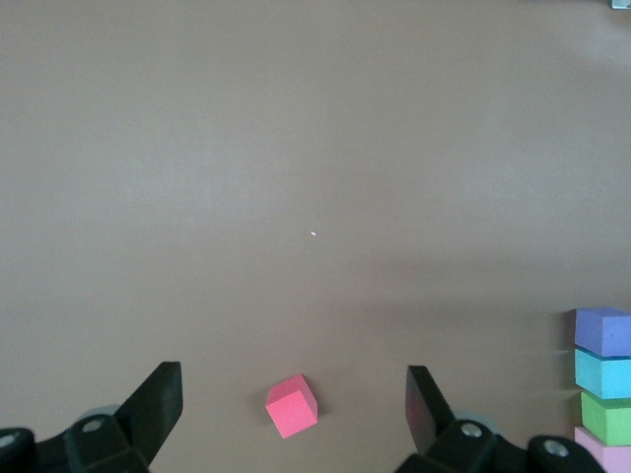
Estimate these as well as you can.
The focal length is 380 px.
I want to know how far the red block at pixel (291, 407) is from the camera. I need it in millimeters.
Approximately 583 mm.
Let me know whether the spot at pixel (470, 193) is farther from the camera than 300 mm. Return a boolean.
true
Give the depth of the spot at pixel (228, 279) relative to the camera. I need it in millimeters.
Around 627 mm.
